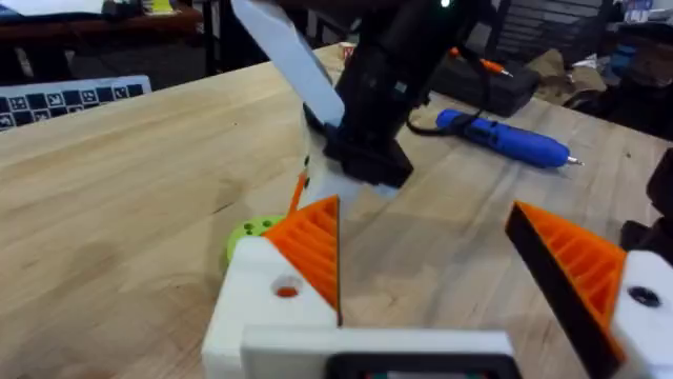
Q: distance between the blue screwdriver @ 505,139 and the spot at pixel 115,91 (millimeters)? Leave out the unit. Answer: 1391
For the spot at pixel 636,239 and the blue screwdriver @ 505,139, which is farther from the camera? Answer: blue screwdriver @ 505,139
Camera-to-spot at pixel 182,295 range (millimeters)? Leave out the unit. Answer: 334
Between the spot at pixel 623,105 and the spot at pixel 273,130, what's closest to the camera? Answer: spot at pixel 273,130
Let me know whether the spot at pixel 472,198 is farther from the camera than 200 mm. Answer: Yes
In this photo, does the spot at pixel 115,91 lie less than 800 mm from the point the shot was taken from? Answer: No
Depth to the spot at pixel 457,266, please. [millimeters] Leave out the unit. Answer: 404
